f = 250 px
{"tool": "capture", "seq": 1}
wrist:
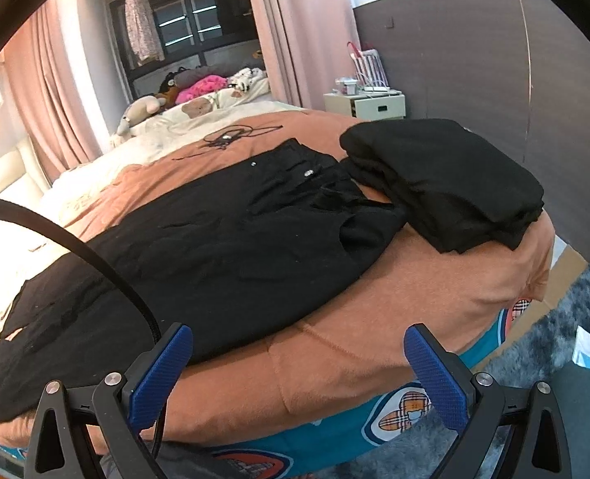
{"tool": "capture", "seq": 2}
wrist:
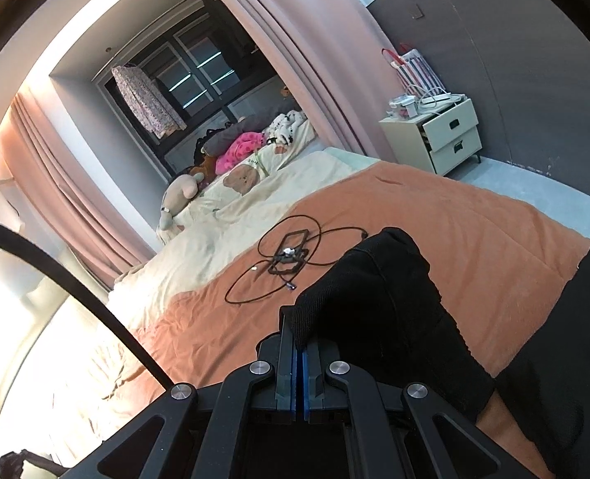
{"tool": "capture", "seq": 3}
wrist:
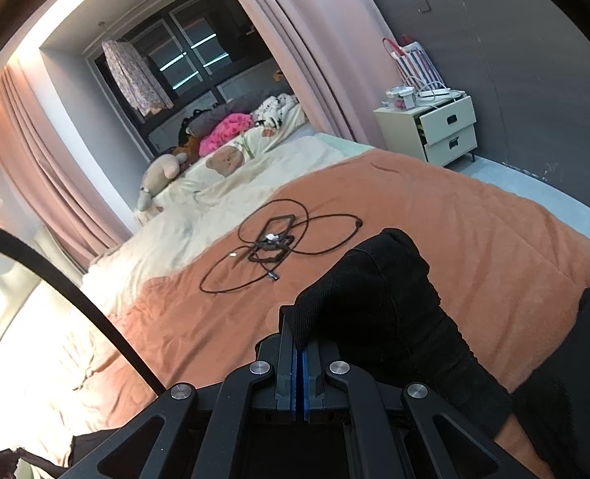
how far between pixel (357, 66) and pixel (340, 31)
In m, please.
roughly 0.21 metres
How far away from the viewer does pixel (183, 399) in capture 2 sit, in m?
The camera is 0.06 metres from pixel (183, 399) in capture 2.
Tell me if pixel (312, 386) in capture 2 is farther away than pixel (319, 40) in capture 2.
nope
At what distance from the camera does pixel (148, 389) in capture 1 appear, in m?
Estimated at 0.07 metres.
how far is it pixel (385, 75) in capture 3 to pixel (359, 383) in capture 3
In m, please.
Around 1.43 metres.
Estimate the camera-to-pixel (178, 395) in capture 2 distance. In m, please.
That's 0.06 metres.
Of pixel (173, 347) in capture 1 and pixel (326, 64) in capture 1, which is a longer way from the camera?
pixel (326, 64) in capture 1
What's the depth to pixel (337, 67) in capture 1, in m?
Pixel (337, 67) in capture 1 sits about 1.34 metres away.
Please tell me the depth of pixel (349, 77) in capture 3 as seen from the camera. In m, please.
Around 1.09 metres.
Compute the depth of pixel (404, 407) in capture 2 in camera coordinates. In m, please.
Depth: 0.06 metres.
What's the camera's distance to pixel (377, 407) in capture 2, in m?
About 0.06 metres.
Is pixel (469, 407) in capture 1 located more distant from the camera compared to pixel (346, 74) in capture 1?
nope
